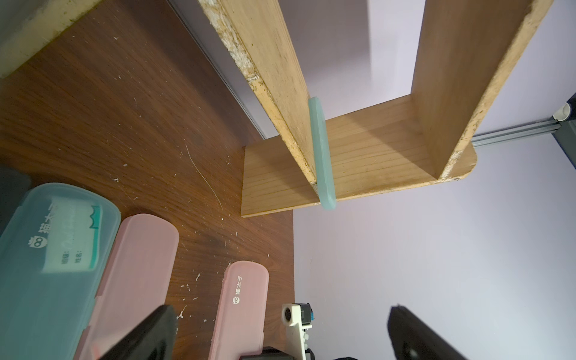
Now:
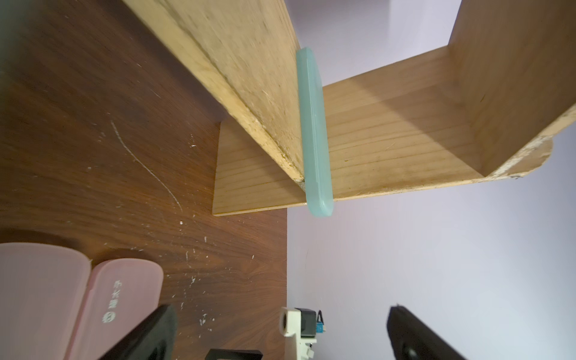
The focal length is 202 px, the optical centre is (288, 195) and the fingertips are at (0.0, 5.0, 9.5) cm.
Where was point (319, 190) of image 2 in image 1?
[327, 189]
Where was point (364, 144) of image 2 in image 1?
[356, 160]
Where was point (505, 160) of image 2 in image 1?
[444, 167]
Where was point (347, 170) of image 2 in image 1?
[345, 178]
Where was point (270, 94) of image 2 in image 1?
[299, 128]
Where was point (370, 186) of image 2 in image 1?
[362, 188]
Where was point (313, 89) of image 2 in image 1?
[320, 122]
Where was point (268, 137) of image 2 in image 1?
[299, 152]
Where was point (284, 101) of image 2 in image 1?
[305, 131]
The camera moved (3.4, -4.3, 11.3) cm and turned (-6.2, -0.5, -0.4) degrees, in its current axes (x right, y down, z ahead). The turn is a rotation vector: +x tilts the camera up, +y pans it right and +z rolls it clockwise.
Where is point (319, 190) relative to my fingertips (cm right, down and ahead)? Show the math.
Same point in image 1: (327, 189)
Lens distortion: small
Without the rotation = (327, 189) rotated by (6.2, 0.5, 0.4) degrees = (329, 167)
Disparity in y = 167 − 190 = -23 px
Pixels from centre = 167 − 195 = -28 px
Depth = (focal length × move down − pixels from centre × move ahead) ÷ disparity = (202 × (-4.3) − (-28) × 11.3) ÷ (-23) = (-868.6 − (-316.4)) ÷ (-23) = -552.2 ÷ (-23) = 24.0 cm
Right of the camera = (x − centre x) × depth ÷ focal length = (319 − 288) × 24.0 ÷ 202 = 3.7 cm
Down from the camera = (y − centre y) × depth ÷ focal length = (190 − 195) × 24.0 ÷ 202 = -0.6 cm
From the fingertips = (right, down, depth) − fingertips = (3.7, -0.6, 24.0) − (0.0, 5.0, 9.5) = (3.7, -5.6, 14.5) cm
Is that point where the fingertips would close? no
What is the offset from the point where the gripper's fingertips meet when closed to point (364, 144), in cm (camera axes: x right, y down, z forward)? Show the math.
Same point in image 1: (356, 160)
Lens distortion: small
Without the rotation = (356, 160) rotated by (6.2, 0.5, 0.4) degrees = (360, 137)
Disparity in y = 137 − 144 = -7 px, too small to triangulate
Depth ≈ 30.6 cm
Right of the camera ≈ 11.5 cm
Down from the camera ≈ -7.2 cm
From the fingertips = (right, down, depth) − fingertips = (11.5, -7.2, 30.6) − (0.0, 5.0, 9.5) = (11.5, -12.2, 21.1) cm
Is that point where the fingertips would close? no
